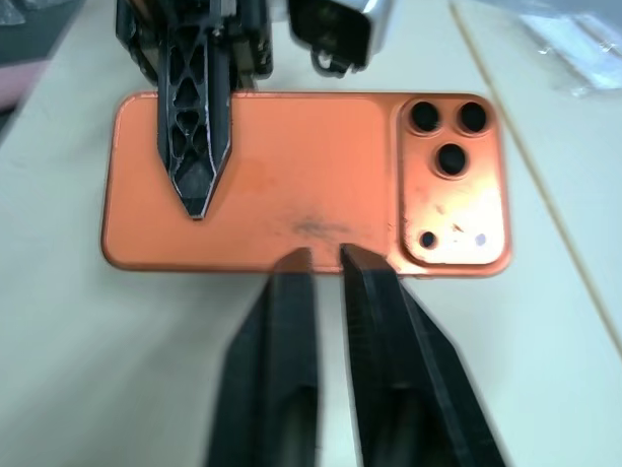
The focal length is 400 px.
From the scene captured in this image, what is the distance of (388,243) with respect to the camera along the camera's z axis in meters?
0.124

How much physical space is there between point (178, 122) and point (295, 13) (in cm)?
6.4

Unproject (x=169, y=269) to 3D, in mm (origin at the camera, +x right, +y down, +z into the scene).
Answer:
(-44, 11, 124)

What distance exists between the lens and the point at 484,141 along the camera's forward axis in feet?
0.431

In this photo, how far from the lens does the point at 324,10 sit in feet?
0.473

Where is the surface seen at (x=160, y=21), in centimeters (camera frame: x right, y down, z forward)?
(-5.2, -7.3, 13.5)

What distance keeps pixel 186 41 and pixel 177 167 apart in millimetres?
45

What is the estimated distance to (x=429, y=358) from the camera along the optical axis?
65 millimetres

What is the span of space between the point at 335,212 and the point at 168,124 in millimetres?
61

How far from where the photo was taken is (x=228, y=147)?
12.8 cm

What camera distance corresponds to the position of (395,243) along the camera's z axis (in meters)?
0.125

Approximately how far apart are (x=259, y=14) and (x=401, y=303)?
0.114 meters

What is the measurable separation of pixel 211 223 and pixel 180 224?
0.033ft

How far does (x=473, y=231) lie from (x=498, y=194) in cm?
1.5

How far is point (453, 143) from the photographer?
0.130 metres

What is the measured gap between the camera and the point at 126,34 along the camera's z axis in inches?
5.36

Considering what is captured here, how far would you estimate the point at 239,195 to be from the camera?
127 mm

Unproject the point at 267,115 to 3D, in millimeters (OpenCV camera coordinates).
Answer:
(-15, -39, 133)
